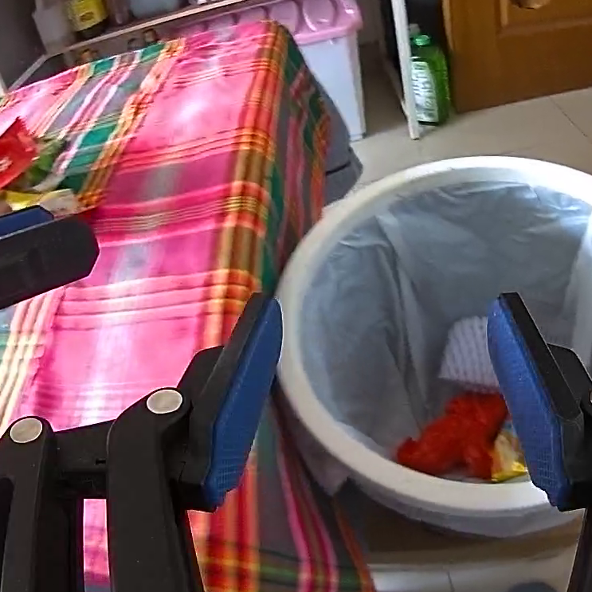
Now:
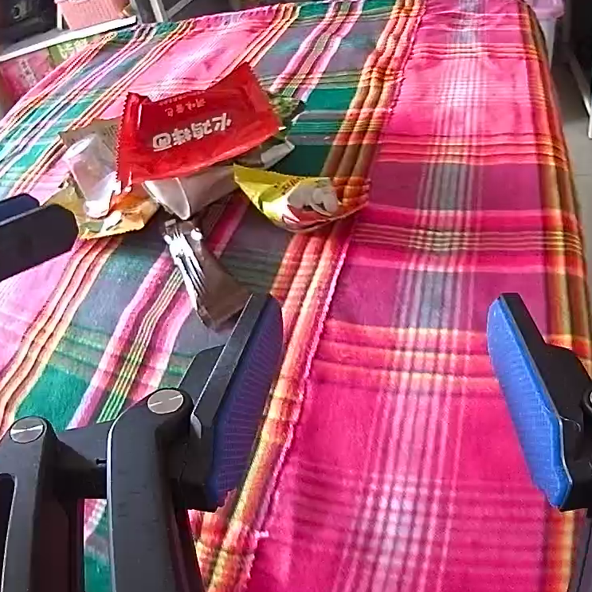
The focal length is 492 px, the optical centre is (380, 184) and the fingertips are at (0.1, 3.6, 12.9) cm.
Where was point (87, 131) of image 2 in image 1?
out of view
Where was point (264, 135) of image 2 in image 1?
[27, 167]
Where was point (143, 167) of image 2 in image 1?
out of view
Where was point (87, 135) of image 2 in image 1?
out of view
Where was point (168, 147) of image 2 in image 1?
out of view
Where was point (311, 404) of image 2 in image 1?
[50, 344]
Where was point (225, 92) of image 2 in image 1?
[5, 140]
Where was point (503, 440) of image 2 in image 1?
[166, 348]
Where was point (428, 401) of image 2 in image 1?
[120, 330]
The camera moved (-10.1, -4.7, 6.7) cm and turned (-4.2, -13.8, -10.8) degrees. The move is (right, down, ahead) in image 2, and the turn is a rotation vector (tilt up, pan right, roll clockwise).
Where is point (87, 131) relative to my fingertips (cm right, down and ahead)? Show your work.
Same point in image 1: out of view, so can't triangulate
Estimated depth ≈ 28.2 cm
Right of the camera ≈ -19.4 cm
Down from the camera ≈ -3.5 cm
From the fingertips = (right, down, depth) − fingertips = (-19.4, -3.5, 28.2) − (0.1, 3.6, 12.9) = (-19.5, -7.1, 15.3) cm
Would closing now pinch that exact spot? no
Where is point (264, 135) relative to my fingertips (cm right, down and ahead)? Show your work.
Same point in image 1: (27, 167)
Lens distortion: too large to triangulate
Estimated depth ≈ 24.7 cm
Right of the camera ≈ -6.0 cm
Down from the camera ≈ -2.5 cm
From the fingertips = (right, down, depth) − fingertips = (-6.0, -2.5, 24.7) − (0.1, 3.6, 12.9) = (-6.1, -6.1, 11.8) cm
Would closing now pinch that exact spot? no
